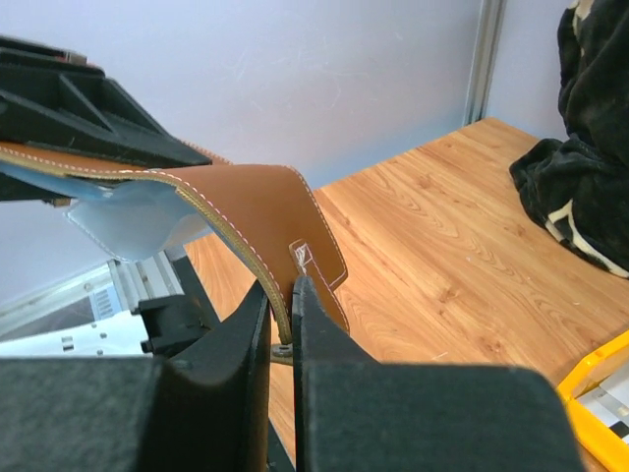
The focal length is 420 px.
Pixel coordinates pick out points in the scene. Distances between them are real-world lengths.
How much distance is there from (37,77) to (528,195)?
67.3 centimetres

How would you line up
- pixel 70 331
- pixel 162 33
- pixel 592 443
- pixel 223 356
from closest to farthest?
pixel 223 356 → pixel 70 331 → pixel 592 443 → pixel 162 33

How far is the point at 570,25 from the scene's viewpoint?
1.916ft

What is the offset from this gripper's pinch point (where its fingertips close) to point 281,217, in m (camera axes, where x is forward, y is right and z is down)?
(0.007, -0.002, -0.025)

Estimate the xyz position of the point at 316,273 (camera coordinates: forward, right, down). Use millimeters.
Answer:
(155, 1, 14)

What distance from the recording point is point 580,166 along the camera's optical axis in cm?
56.6

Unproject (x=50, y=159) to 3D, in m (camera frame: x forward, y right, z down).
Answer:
(0.145, -0.093, -0.027)

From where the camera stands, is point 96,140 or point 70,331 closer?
point 96,140

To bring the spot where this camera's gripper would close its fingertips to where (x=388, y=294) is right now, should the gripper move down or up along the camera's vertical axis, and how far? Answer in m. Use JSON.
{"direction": "down", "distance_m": 0.062}

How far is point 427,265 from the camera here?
24.47 inches

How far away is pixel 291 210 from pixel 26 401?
0.447 feet

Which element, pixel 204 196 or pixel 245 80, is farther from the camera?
pixel 245 80

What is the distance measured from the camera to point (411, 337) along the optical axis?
53.6 centimetres

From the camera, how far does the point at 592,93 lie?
1.743 ft

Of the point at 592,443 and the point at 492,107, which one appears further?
the point at 492,107

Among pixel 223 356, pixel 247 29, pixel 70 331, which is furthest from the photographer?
pixel 247 29

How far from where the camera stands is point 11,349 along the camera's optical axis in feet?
1.149

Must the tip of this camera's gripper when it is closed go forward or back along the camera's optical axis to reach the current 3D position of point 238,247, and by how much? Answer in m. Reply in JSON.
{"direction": "back", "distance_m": 0.022}

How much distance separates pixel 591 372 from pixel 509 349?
103mm

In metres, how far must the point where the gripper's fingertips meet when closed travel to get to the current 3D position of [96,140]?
0.094

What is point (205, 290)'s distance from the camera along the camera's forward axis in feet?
2.051

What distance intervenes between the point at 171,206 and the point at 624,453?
452 mm

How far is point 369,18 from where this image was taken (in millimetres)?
691

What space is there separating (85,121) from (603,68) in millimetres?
564

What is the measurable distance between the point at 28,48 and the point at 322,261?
0.160m

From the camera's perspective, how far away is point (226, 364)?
0.245ft

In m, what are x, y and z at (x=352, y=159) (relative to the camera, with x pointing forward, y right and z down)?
(0.838, 0.074, -0.151)
